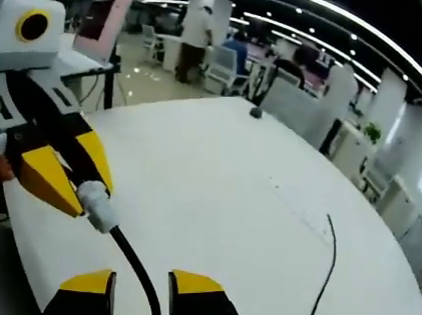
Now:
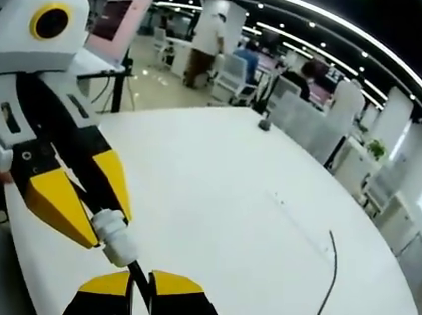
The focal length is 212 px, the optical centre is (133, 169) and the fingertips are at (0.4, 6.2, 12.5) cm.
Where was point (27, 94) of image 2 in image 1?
[17, 89]
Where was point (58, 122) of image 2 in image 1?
[45, 111]
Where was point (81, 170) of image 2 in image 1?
[67, 151]
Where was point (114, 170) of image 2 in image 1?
[96, 148]
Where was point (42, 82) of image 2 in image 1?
[30, 78]
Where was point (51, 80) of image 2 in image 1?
[37, 76]
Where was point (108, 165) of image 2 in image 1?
[90, 144]
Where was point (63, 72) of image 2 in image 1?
[48, 69]
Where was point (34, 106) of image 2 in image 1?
[24, 99]
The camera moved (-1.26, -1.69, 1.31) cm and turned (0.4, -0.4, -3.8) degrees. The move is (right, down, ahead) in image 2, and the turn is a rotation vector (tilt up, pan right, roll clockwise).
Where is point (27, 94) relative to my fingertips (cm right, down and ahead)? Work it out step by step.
Same point in image 1: (17, 89)
Lens distortion: too large to triangulate
Estimated depth ≈ 13.5 cm
Right of the camera ≈ -7.8 cm
Down from the camera ≈ -5.5 cm
Offset = (right, down, depth) - fingertips = (-7.8, -5.5, 13.5) - (0.4, 6.2, 12.5) = (-8.2, -11.7, 1.0) cm
Between the fingers? no
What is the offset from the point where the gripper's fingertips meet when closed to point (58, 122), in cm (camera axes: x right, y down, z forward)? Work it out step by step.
Same point in image 1: (45, 111)
Lens distortion: too large to triangulate
Estimated depth ≈ 13.6 cm
Right of the camera ≈ -5.1 cm
Down from the camera ≈ -3.2 cm
Offset = (right, down, depth) - fingertips = (-5.1, -3.2, 13.6) - (0.4, 6.2, 12.5) = (-5.5, -9.4, 1.1) cm
Between the fingers? no
